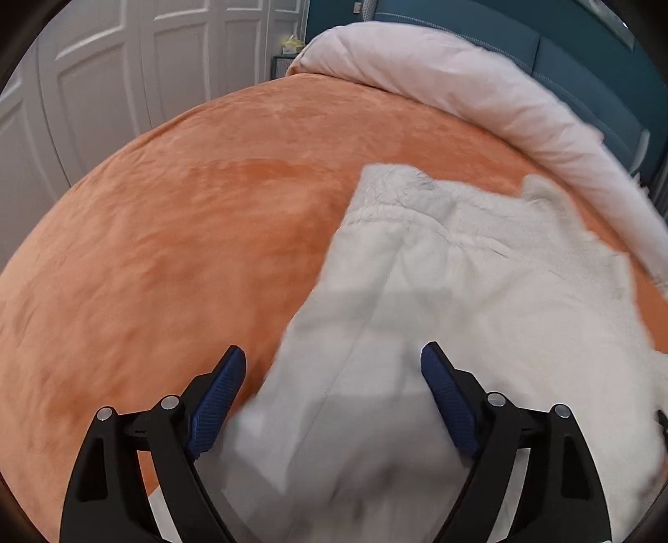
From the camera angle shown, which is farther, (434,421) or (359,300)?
(359,300)

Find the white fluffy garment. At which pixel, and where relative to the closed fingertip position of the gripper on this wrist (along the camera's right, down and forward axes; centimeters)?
(438,293), offset (5.4, -2.8, 0.0)

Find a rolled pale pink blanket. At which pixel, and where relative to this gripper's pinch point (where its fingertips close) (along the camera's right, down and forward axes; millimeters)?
[479,92], offset (321, -456, 268)

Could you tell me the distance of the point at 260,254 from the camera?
0.160 m

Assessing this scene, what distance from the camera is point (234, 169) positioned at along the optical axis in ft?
0.698

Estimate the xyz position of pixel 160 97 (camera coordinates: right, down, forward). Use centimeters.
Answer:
(-68.9, -71.5, 63.9)

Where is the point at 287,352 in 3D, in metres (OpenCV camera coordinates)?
(-0.022, 0.033, 0.114)

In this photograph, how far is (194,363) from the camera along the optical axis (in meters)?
0.113

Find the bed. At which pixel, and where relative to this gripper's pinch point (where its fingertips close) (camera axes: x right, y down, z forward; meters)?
[159,234], offset (-0.131, -0.068, 0.025)

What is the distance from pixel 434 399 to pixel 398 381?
0.018m

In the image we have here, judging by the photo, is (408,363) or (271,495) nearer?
(271,495)

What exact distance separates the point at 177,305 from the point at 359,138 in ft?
0.916

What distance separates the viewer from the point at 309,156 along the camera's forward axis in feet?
0.795

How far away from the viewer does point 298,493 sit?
0.074 metres

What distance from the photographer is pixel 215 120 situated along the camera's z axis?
11.11 inches

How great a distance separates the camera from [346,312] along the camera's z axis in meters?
0.120

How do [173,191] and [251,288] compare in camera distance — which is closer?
[251,288]

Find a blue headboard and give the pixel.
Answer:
(542, 54)

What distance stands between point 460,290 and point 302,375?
0.311 feet

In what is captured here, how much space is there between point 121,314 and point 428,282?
183mm

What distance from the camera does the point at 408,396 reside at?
97 millimetres
